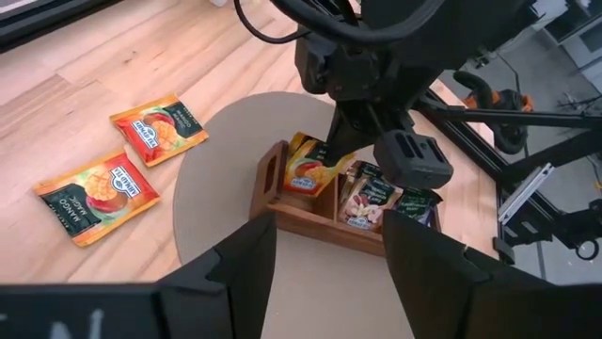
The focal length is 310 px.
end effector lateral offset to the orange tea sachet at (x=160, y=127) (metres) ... left: 0.163
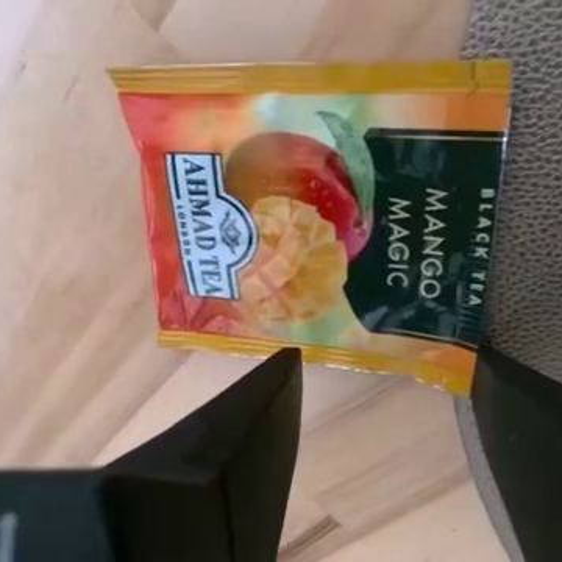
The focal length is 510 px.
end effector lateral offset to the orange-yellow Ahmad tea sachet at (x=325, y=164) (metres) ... left: 0.014
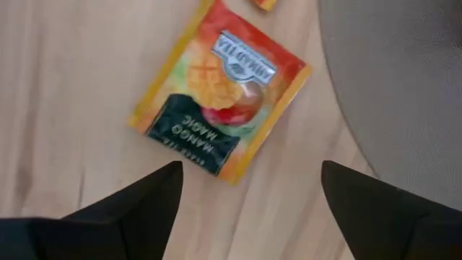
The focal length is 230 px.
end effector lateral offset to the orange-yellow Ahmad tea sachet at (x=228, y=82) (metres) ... left: 0.012
